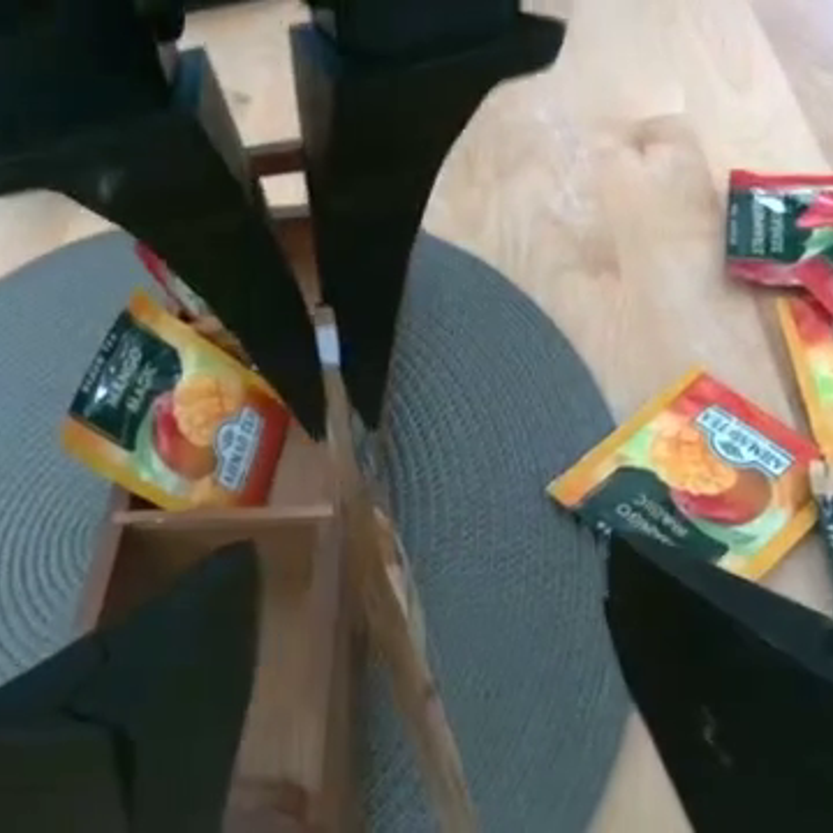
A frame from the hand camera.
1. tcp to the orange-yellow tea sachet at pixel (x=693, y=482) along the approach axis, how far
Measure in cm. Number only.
12.6
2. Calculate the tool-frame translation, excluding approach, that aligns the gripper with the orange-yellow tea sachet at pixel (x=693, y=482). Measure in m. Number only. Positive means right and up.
[0.098, -0.045]
